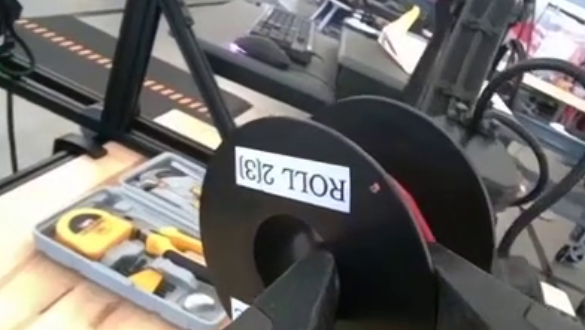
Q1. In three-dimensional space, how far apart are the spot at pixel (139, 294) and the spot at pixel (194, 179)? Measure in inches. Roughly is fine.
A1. Just about 9 inches.

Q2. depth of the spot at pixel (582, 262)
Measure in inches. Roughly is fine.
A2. 112 inches or so.

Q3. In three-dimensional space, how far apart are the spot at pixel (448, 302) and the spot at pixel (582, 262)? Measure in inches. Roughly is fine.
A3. 132 inches

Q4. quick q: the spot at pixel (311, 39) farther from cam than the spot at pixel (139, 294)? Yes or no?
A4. yes

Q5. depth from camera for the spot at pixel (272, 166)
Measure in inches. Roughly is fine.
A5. 4 inches or so.

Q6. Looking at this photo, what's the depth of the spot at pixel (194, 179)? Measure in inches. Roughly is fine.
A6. Its depth is about 26 inches.

